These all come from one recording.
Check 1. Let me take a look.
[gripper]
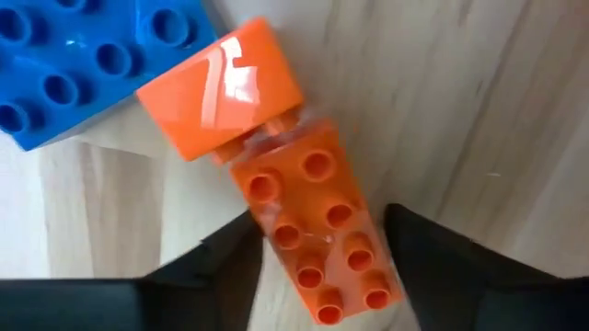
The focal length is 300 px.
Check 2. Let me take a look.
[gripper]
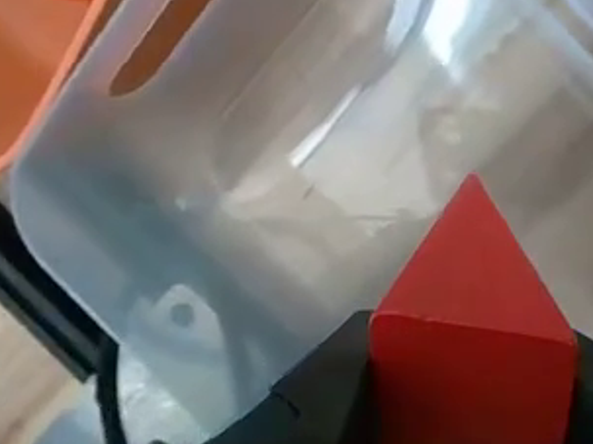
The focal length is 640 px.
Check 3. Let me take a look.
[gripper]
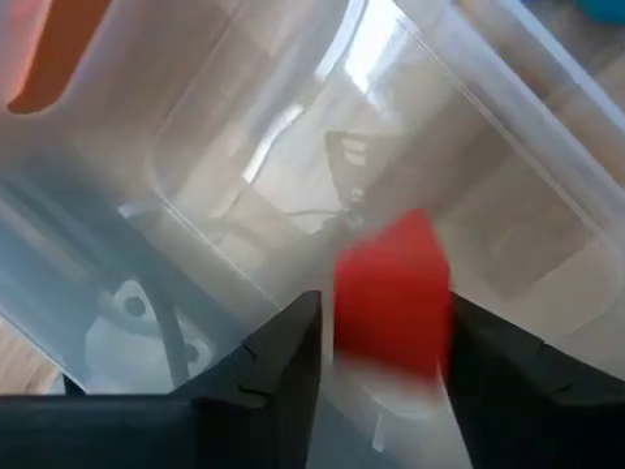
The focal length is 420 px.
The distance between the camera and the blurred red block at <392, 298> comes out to 3.5 inches.
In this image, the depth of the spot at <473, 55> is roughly 5.4 inches.
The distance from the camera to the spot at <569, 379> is 2.3 inches.
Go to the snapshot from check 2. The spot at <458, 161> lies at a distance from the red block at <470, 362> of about 5.9 inches.
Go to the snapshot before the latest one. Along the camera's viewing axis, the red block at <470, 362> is 3.0 inches out.
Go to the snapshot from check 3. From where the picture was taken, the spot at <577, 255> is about 5.9 inches away.
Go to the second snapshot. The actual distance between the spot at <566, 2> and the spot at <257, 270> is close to 5.8 inches.
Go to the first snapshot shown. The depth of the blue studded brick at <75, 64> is 2.6 inches.
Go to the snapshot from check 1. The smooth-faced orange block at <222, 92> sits 2.2 inches from the camera.
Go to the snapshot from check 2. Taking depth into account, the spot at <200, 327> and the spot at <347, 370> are 6.5 inches apart.
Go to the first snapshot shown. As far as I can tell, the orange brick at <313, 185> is 2.8 inches from the camera.
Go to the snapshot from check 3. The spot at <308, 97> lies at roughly 6.3 inches from the camera.
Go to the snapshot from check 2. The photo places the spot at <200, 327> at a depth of 9.4 inches.
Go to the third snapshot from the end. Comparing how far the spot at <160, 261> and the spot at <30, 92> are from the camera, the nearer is the spot at <30, 92>.
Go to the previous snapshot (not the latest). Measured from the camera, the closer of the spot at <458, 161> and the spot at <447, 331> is the spot at <447, 331>.
